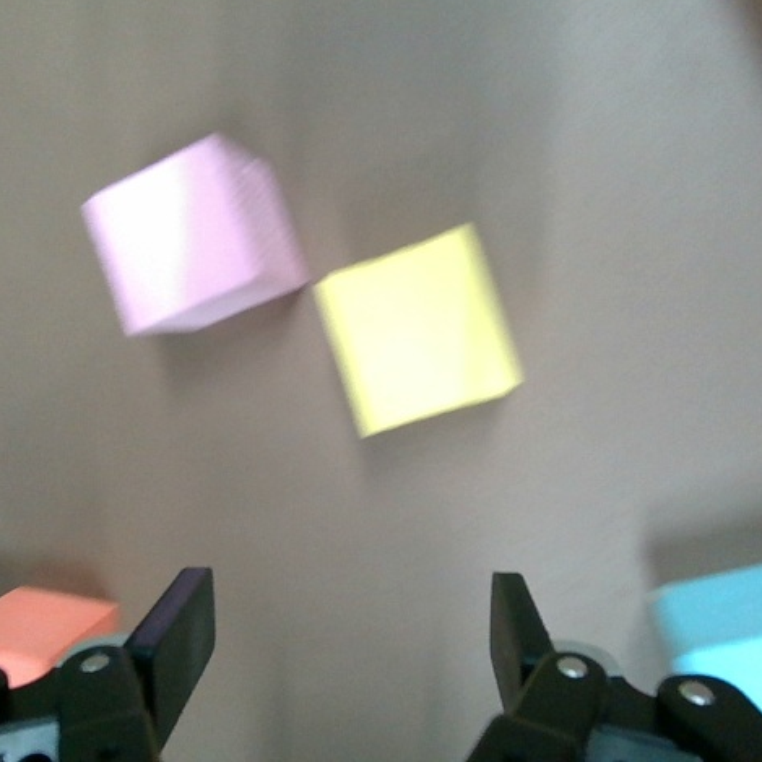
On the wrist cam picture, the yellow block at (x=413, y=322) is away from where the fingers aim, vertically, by 7.7 centimeters up.
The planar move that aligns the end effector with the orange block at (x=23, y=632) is 17.6 centimeters left and 7.9 centimeters down.
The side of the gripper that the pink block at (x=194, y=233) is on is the left.
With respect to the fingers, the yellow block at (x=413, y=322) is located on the right.
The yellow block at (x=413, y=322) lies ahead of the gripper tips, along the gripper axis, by 8.2 centimeters.
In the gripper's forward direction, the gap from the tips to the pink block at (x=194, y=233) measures 9.9 centimeters.
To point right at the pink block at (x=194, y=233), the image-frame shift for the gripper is up.
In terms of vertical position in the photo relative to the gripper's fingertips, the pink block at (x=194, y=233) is further up.
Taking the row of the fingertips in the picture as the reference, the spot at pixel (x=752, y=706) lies below it.
